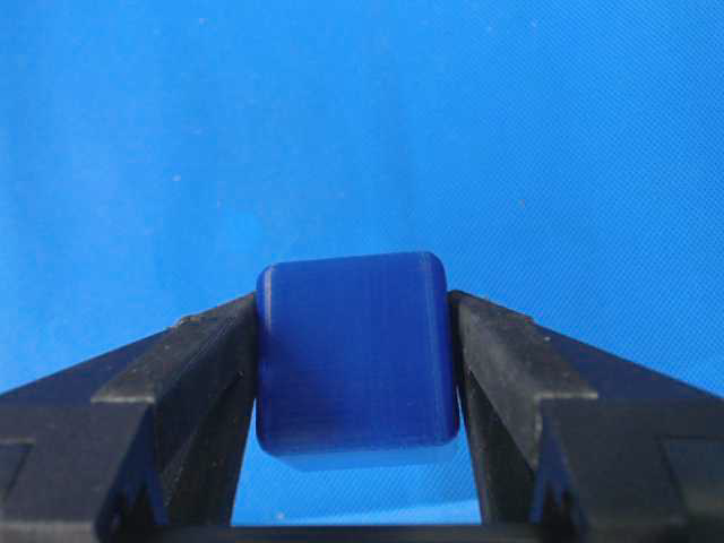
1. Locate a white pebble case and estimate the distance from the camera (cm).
I'd need a view that shows the white pebble case, and this one doesn't.
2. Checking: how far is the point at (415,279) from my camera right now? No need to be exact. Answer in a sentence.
Along the camera's viewing axis, the point at (415,279) is 13 centimeters out.
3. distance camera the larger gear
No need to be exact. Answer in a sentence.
No larger gear in view, so I can't say.
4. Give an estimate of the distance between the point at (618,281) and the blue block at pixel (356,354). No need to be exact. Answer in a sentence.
A string stretched from the point at (618,281) to the blue block at pixel (356,354) would measure 15 centimeters.
